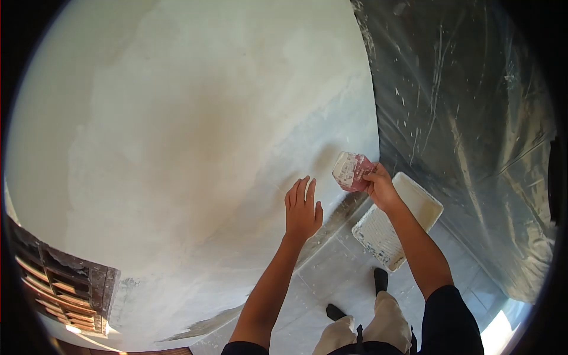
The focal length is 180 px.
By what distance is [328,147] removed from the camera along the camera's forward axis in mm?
528

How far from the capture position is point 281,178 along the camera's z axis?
482mm

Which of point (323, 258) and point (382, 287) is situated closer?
point (382, 287)

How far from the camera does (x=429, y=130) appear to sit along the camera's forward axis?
0.419 m

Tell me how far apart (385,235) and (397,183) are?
0.240 meters

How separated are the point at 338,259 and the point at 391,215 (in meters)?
0.939

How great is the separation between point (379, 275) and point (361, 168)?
3.060 feet

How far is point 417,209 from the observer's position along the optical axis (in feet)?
2.191

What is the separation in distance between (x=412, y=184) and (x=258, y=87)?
0.744m

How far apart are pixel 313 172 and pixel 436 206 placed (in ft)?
2.015

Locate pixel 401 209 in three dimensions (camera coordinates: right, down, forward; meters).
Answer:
(0.257, 0.060, 0.333)

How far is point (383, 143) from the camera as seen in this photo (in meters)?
0.732

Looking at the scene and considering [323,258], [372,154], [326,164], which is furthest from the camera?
[323,258]

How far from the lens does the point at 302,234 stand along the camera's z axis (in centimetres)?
41.5

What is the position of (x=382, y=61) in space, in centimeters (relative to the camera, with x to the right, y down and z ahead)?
(26.8, -32.5, 35.6)

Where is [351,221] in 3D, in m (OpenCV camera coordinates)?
(0.491, 0.283, 1.232)

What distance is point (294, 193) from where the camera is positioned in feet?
1.450

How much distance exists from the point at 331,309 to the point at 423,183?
1.003 meters

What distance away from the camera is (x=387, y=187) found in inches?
14.02

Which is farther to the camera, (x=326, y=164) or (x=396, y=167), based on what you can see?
(x=396, y=167)

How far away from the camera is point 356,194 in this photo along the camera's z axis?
100.5 centimetres

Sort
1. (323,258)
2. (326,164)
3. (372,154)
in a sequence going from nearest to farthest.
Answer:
(326,164) → (372,154) → (323,258)

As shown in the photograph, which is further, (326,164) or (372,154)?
(372,154)
